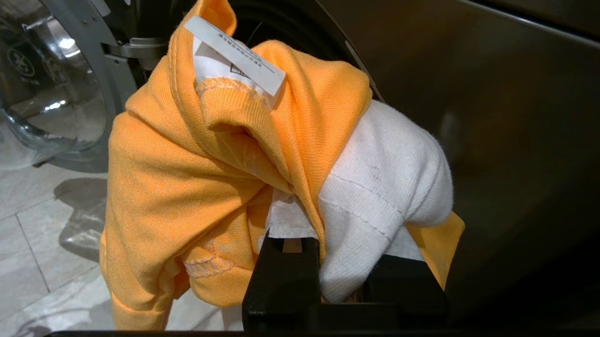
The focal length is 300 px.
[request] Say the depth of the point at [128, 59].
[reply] 51.2cm
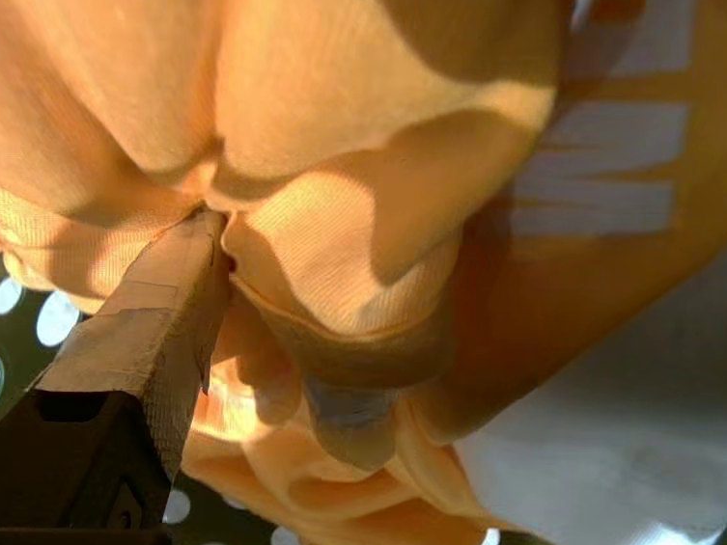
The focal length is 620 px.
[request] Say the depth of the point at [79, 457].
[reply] 7.1cm
